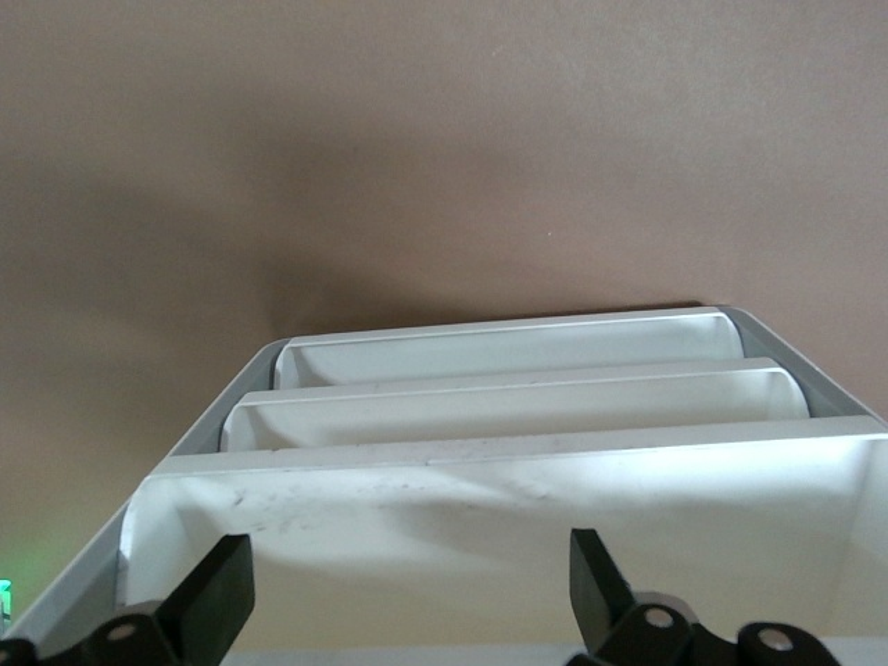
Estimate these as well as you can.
- Fingertips to the shallow white tray-like drawer near (x=698, y=333), what's the distance? Give it in millimetres. Leave out the unit.
= 206
